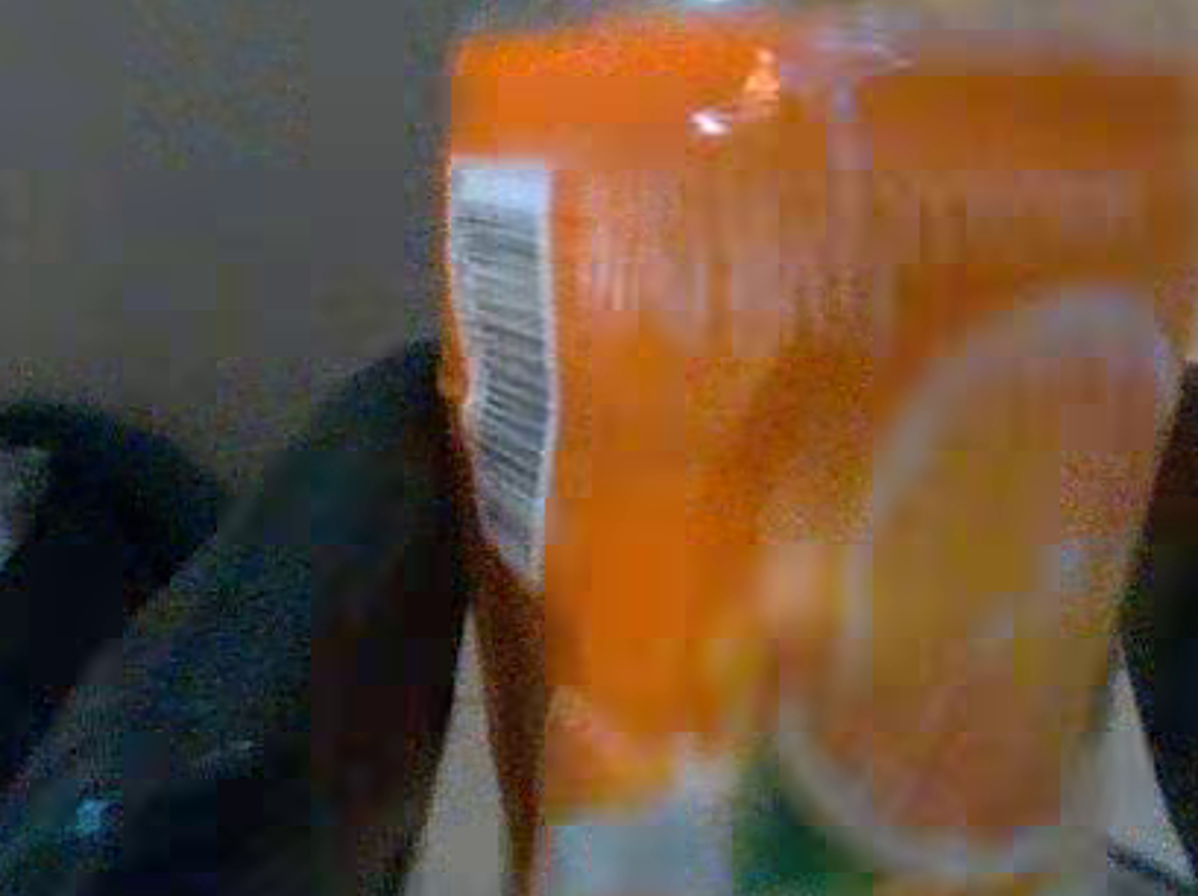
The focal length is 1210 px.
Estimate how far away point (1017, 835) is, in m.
0.078
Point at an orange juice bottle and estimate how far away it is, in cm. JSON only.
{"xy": [824, 221], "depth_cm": 6.4}
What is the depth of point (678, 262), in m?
0.065
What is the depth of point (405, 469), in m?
0.078
